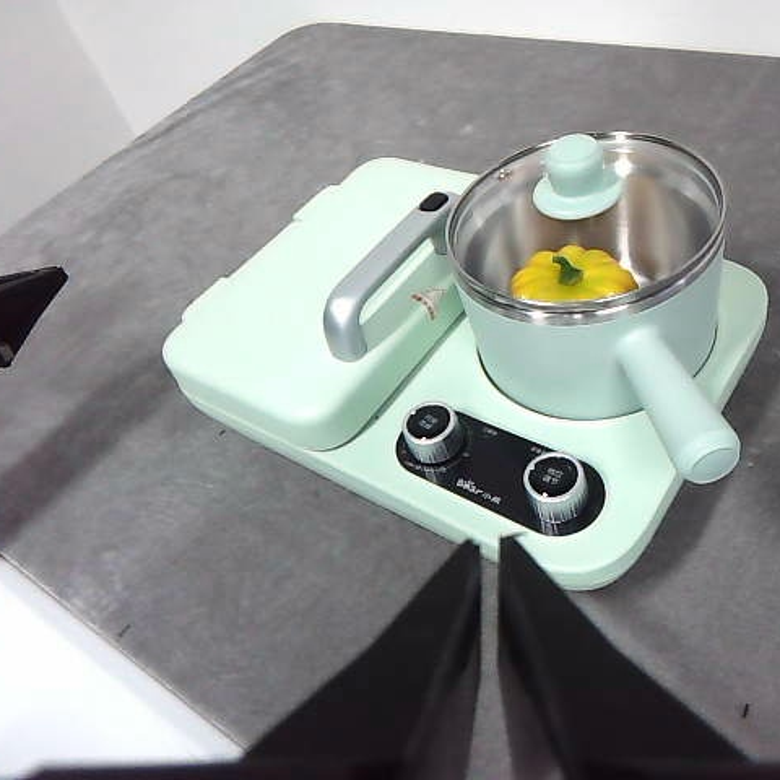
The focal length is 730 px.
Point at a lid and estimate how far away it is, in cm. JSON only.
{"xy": [632, 195], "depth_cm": 42.8}
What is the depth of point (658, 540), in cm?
43.4
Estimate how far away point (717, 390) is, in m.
0.431
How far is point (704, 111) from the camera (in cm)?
72.1
